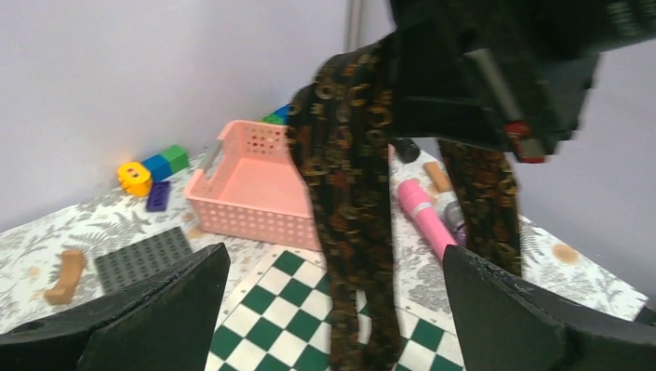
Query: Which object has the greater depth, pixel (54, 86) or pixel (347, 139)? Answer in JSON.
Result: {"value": "pixel (54, 86)"}
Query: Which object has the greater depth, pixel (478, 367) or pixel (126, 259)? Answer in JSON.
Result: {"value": "pixel (126, 259)"}
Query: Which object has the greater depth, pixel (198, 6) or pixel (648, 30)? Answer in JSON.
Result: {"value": "pixel (198, 6)"}
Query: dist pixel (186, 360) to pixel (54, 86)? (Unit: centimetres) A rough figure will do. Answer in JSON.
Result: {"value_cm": 61}
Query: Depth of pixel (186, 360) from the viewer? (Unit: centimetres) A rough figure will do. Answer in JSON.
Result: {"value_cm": 11}
